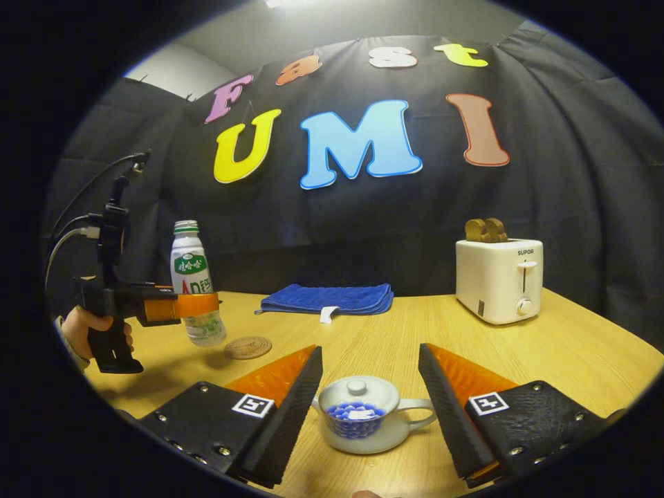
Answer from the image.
Work out how far the round brown coaster at 247,347 is from the camera's viewpoint. Report lengths in cm. A rough figure will do. Say it as you would aloud.
=> Thirty-three centimetres.
The white toaster at 501,280 closer than the folded blue cloth at 328,299?
=> Yes.
depth of pixel 409,192
Report lengths in cm. A rough figure will do. Say it as you would aloud.
=> Fifty-six centimetres.
Depth of the small white teapot at 357,415 from the viewer (cm)? A rough figure will do. Say it as you would aloud.
=> Eleven centimetres.
Checking: how far is pixel 432,164 from my camera right now (cm)? A rough figure will do. Say it as you would aloud.
=> Fifty-three centimetres.
Can you tell how far pixel 336,309 is from the camera (cm)? A rough figure will do. Say it as you would aloud.
=> Forty-nine centimetres.
If I drew a straight line from the white toaster at 501,280 to the small white teapot at 357,415, how long would it be (cm)? A rough figure will do. Say it as you would aloud.
=> Thirty-two centimetres.
Is pixel 256,328 nearer to the camera than pixel 296,223, or the other way round?
=> Pixel 256,328.
